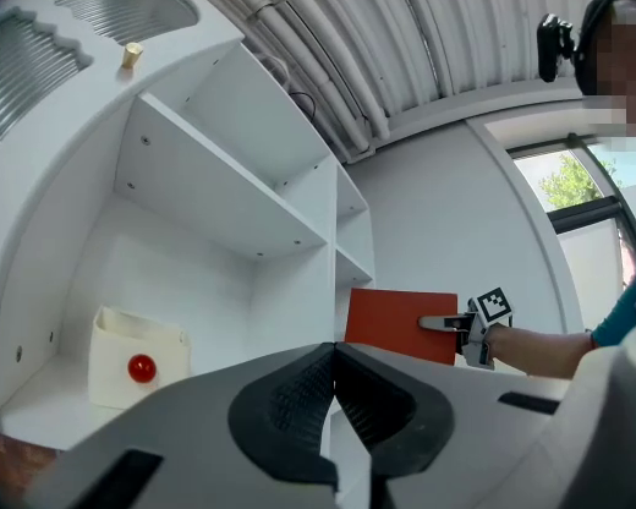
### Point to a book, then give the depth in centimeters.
401,323, 36.3 centimeters

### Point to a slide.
This photo doesn't show any slide.

